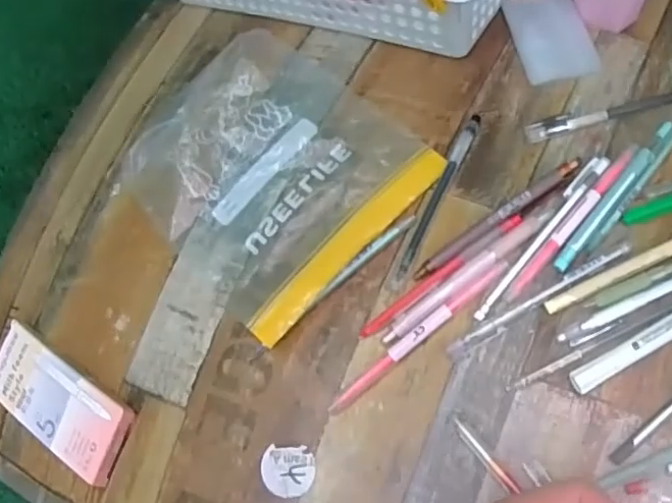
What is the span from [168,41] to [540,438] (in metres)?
0.488

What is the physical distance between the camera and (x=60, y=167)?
0.552 m

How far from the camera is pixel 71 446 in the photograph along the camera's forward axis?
42.6 cm

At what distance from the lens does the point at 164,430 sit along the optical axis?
0.432 metres

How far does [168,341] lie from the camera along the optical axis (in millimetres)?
456

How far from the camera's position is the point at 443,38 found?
0.467 metres

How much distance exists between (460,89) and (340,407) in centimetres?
25.3

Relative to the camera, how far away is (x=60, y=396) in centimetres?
44.7

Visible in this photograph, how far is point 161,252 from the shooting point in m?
0.485

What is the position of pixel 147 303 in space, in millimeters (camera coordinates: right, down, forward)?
(-148, 32, 474)

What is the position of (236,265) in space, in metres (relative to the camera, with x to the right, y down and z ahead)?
(-0.074, 0.008, 0.464)

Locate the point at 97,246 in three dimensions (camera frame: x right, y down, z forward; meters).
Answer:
(-0.205, -0.014, 0.507)

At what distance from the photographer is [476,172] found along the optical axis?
444mm

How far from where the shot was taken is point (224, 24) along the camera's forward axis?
56.2cm
